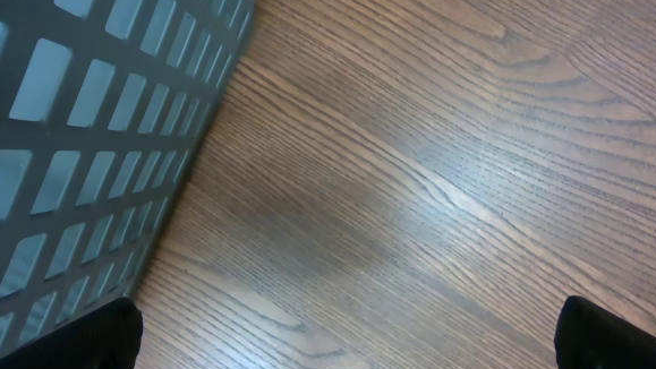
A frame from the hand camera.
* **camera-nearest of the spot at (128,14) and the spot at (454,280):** the spot at (128,14)
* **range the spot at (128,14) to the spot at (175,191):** 0.173 meters
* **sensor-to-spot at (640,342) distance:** 0.068 meters
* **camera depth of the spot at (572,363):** 0.087 meters
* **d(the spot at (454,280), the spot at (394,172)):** 0.099 meters
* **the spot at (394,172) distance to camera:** 0.292 meters
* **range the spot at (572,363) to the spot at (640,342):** 0.023 meters
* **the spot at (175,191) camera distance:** 0.288 meters
